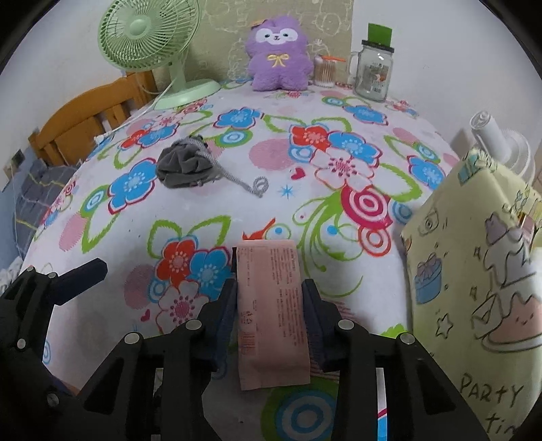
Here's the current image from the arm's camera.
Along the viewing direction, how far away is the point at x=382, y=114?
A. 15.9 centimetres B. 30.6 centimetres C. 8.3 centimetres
B.
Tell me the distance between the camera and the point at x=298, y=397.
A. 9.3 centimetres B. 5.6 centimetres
A.
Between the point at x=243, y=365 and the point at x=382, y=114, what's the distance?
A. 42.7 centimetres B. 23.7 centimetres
A.
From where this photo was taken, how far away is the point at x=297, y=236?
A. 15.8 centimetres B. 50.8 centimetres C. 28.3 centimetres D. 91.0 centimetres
A.
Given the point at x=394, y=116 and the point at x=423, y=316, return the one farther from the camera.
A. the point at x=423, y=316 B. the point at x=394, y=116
B.
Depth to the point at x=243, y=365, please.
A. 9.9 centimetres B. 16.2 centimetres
A.
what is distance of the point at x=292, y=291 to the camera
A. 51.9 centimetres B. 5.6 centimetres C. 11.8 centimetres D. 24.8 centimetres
C.
